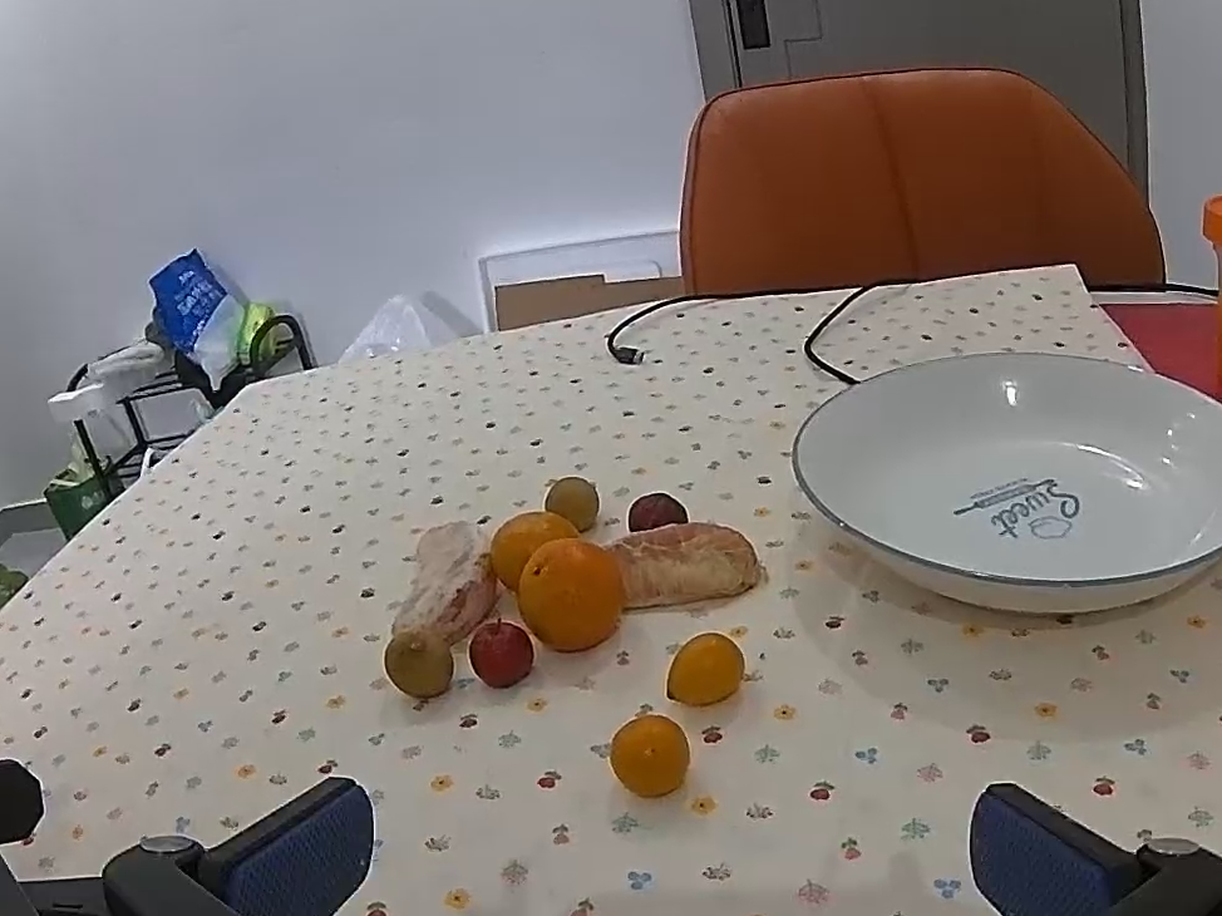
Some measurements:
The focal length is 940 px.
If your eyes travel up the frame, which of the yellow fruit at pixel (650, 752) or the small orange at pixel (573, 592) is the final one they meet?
the small orange
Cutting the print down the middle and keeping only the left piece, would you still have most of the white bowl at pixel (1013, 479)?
no
